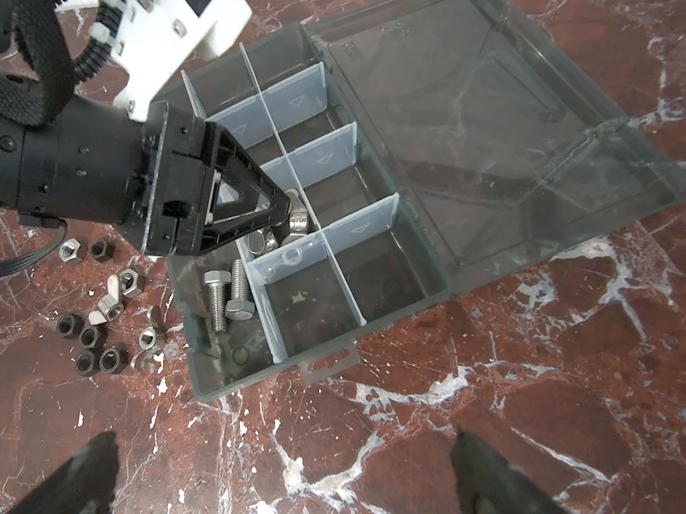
What's the straight distance from the surface at x=177, y=356 over to the surface at x=208, y=367? Round it. Answer: 5 cm
Between the surface at x=55, y=38 and the surface at x=439, y=160, how much farther out is the latter? Round it. Answer: 25 cm
In the actual world, the surface at x=370, y=433 is how far from the surface at x=55, y=38? Round it. Answer: 28 cm
the depth at the surface at x=64, y=417? Round it. Answer: 27 cm
Range to the surface at x=681, y=460? Round it. Answer: 26 cm
